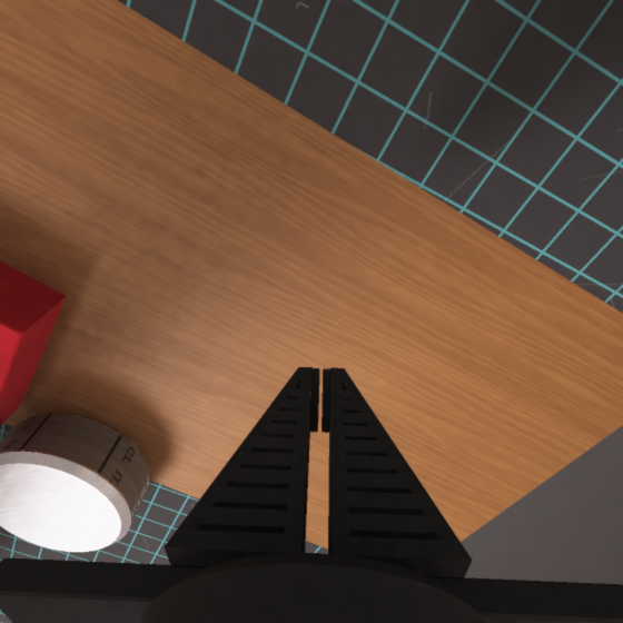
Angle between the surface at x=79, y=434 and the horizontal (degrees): 90 degrees
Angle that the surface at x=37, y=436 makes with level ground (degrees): 90 degrees
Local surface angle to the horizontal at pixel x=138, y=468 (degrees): 90 degrees
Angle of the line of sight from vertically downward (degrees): 31 degrees
